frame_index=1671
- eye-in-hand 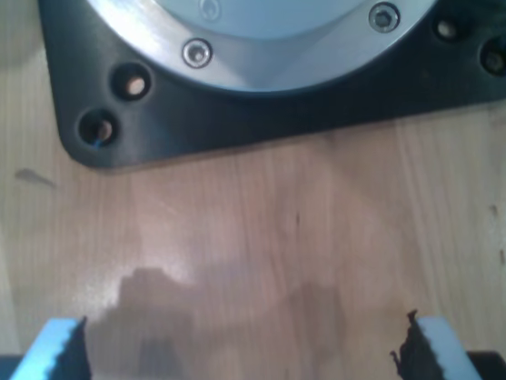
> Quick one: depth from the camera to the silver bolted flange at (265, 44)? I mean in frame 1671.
5.5 inches
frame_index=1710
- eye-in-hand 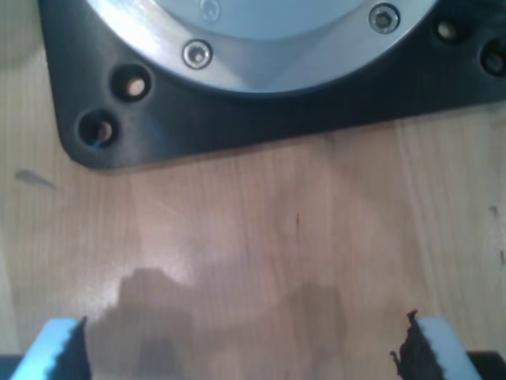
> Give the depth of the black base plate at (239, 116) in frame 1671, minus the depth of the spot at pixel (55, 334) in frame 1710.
2.1 inches
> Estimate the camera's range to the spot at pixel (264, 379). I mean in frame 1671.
6.8 inches
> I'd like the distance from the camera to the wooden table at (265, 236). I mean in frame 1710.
6.8 inches
